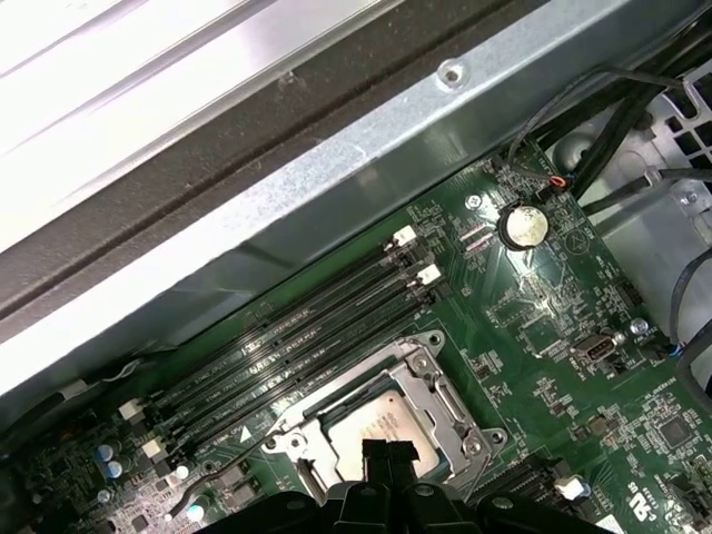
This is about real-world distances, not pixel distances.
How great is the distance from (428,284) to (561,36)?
142 millimetres

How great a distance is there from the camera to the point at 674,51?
205mm

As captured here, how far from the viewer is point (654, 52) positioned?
0.21 metres

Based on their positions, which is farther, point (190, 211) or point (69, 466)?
point (69, 466)

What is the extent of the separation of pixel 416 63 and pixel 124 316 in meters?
0.06

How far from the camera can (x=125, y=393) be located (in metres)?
0.21

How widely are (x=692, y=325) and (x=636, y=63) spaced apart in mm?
135

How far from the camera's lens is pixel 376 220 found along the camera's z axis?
21.1 cm

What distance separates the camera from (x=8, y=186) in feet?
0.79

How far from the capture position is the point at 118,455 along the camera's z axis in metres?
0.21

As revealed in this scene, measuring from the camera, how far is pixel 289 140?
6.8cm

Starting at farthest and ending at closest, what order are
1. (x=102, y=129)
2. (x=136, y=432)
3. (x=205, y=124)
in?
(x=102, y=129), (x=136, y=432), (x=205, y=124)

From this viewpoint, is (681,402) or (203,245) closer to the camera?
(203,245)

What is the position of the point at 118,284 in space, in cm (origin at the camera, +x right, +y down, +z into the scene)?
(-3.7, 0.2, 6.7)

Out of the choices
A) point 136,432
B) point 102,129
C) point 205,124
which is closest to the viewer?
point 205,124

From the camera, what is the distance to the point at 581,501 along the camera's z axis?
203 mm

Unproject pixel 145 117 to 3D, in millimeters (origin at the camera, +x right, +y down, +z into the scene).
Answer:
(-116, -86, 241)

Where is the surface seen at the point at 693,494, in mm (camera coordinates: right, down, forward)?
(161, 106, 208)

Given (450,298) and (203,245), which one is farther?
(450,298)

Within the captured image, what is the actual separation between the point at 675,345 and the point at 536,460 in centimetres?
8.2

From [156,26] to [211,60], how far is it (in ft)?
0.12

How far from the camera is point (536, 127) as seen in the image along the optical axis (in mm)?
233

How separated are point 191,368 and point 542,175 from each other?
0.636 feet
